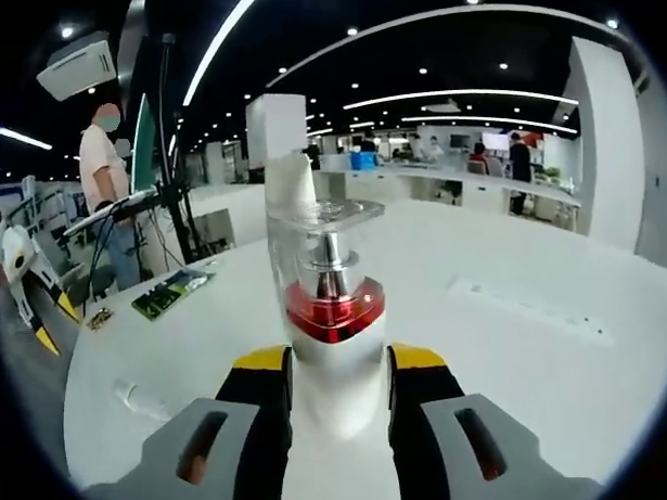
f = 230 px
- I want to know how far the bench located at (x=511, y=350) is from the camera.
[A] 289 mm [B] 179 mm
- B
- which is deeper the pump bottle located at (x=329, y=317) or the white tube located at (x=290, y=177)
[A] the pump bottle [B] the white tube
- B
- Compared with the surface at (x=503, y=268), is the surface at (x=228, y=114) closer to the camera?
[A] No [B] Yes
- A
